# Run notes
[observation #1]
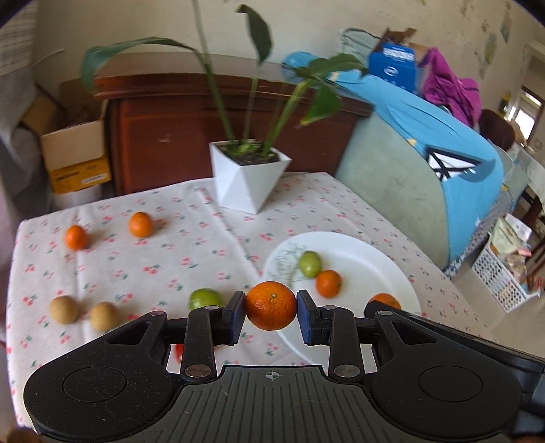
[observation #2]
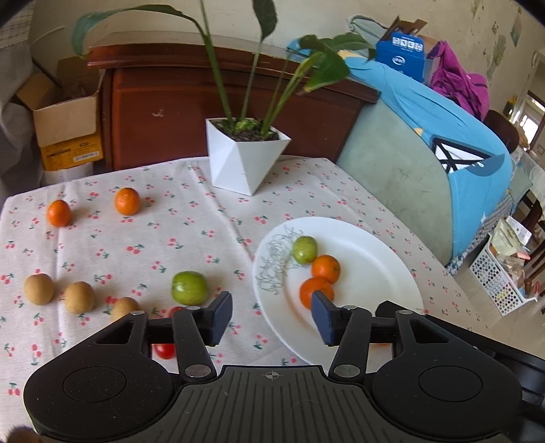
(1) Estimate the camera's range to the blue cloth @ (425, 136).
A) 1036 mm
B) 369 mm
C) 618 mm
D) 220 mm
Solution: B
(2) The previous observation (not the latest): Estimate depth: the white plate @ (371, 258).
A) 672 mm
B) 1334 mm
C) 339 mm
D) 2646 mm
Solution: C
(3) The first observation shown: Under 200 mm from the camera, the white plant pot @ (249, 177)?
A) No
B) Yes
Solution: A
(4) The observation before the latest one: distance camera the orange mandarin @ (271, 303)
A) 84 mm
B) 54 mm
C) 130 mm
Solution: C
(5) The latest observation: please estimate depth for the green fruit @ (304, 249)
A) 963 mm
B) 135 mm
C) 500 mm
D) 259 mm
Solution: D
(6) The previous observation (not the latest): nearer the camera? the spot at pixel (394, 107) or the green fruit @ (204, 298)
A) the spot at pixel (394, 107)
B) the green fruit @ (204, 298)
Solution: B
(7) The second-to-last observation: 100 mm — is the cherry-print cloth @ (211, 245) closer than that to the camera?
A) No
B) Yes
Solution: A
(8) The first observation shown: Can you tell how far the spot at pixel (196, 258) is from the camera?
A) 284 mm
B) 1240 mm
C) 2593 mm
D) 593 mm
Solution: A
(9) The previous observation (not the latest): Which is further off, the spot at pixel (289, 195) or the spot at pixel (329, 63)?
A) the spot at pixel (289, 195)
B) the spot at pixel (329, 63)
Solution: A
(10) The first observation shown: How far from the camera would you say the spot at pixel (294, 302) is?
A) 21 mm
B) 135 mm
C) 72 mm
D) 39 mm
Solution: B
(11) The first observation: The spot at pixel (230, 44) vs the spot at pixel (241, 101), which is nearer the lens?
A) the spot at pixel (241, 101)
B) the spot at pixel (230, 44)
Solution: A
